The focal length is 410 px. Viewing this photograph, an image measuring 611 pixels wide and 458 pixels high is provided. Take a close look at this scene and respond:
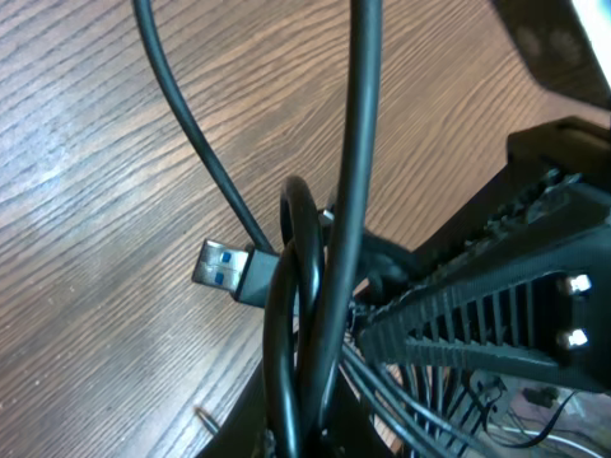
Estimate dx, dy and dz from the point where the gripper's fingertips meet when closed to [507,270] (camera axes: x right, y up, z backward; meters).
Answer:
(0.055, 0.023, -0.016)

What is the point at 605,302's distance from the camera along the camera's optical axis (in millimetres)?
108

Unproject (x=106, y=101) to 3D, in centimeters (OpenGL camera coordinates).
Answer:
(-12.9, 8.3, -26.7)

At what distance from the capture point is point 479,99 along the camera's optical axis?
1.531ft

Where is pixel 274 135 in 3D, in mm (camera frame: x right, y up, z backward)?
(-25, 74, -329)

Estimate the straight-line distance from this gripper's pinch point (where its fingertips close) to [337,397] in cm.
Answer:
2.5

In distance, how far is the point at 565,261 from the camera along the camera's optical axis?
4.16 inches

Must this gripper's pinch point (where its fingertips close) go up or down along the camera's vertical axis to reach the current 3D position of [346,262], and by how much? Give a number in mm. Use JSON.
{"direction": "up", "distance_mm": 28}

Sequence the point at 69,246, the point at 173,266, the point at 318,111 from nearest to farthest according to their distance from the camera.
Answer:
the point at 69,246 < the point at 173,266 < the point at 318,111

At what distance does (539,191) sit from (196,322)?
9.33 inches

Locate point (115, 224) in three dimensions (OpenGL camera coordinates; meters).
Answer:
(-0.123, 0.003, -0.267)

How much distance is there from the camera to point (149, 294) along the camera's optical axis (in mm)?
277

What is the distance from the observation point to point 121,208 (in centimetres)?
26.9

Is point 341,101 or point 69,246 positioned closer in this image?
point 69,246

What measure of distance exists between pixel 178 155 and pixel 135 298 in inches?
3.99

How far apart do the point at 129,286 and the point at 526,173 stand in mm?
239

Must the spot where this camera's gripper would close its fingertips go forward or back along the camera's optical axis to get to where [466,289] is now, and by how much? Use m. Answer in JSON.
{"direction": "forward", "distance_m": 0.022}

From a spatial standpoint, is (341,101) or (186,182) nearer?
(186,182)

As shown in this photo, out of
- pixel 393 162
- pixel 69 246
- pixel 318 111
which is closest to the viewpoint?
pixel 69 246

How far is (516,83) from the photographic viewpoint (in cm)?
50.5

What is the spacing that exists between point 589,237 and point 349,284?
6.9cm

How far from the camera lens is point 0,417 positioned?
0.23 metres

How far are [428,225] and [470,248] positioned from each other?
0.30m

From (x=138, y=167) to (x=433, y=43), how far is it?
32.8cm

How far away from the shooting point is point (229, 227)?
0.31 m

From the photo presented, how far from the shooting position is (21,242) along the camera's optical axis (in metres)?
0.24

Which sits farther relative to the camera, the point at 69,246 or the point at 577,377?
the point at 69,246
